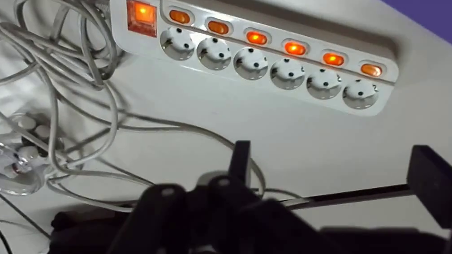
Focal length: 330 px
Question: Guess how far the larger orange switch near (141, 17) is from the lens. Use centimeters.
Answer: 34.2 centimeters.

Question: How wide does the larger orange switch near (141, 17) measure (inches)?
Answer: 1.2 inches.

